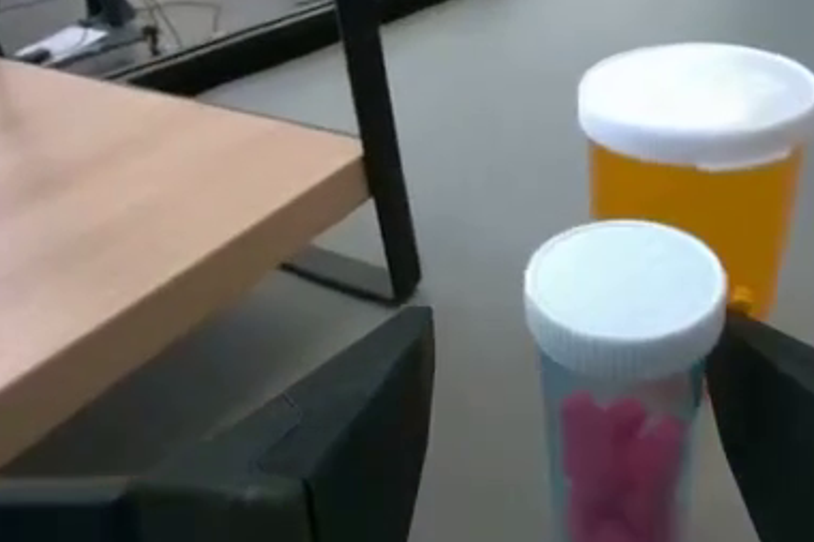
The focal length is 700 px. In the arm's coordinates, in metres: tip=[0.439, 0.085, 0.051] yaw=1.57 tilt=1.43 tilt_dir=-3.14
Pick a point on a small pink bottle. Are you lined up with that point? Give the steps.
Small pink bottle: at (622, 414)
Going straight down, the gripper lands at: (573, 338)
Error right in the picture: about 0.004 m
Error up in the picture: about -0.020 m
Picture right, in the arm's axes = (cos(yaw), sin(yaw)) = (cos(1.57), sin(1.57)) = (0.001, 1.000)
Picture up, in the arm's axes = (-sin(yaw), cos(yaw)) = (-1.000, 0.001)
Move = error right * picture right + error up * picture up = 0.004 * (0.001, 1.000) + (-0.020) * (-1.000, 0.001) = (0.020, 0.004) m
Goal = tip + move = (0.439, 0.085) + (0.020, 0.004) = (0.459, 0.089) m
Distance to move = sqrt(0.020^2 + 0.004^2) = 0.02040 m
Lined up (within 0.02 m)? 0.02040 >= 0.02, so no
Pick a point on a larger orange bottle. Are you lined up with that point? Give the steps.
Larger orange bottle: at (697, 176)
Going straight down, the gripper lands at: (573, 338)
Error right in the picture: about 0.023 m
Error up in the picture: about 0.023 m
Picture right, in the arm's axes = (cos(yaw), sin(yaw)) = (cos(1.57), sin(1.57)) = (0.001, 1.000)
Picture up, in the arm's axes = (-sin(yaw), cos(yaw)) = (-1.000, 0.001)
Move = error right * picture right + error up * picture up = 0.023 * (0.001, 1.000) + 0.023 * (-1.000, 0.001) = (-0.023, 0.023) m
Goal = tip + move = (0.439, 0.085) + (-0.023, 0.023) = (0.416, 0.108) m
Distance to move = sqrt((-0.023)^2 + 0.023^2) = 0.033 m
Lined up (within 0.02 m)? 0.033 >= 0.02, so no
